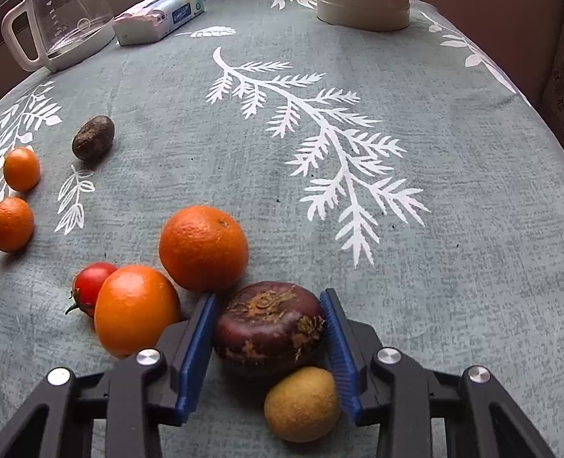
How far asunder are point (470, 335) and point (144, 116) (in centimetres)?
27.3

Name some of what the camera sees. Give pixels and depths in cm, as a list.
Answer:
- brown kiwi (303, 403): 8.8 cm
- dark purple fruit (267, 325): 9.9 cm
- desk (448, 289): 12.2 cm

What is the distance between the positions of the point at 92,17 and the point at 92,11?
0.043 feet

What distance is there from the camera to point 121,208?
174 millimetres

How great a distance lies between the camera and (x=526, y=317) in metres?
0.103

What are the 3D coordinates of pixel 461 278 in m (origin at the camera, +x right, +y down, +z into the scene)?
(0.082, 0.023, 0.124)

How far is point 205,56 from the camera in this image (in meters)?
0.281

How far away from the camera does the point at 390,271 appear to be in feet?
0.440

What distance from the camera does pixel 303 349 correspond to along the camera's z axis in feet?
0.325

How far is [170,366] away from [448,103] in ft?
0.797

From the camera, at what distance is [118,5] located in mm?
494

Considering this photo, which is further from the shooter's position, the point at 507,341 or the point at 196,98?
the point at 196,98

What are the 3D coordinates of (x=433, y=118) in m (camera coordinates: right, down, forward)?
(0.109, -0.078, 0.193)

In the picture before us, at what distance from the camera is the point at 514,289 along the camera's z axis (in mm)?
114

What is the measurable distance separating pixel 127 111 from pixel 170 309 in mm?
215

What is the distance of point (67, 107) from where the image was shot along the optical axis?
0.903 ft

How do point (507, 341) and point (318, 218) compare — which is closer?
point (507, 341)

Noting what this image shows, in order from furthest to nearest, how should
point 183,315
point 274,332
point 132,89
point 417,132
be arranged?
point 132,89
point 417,132
point 183,315
point 274,332
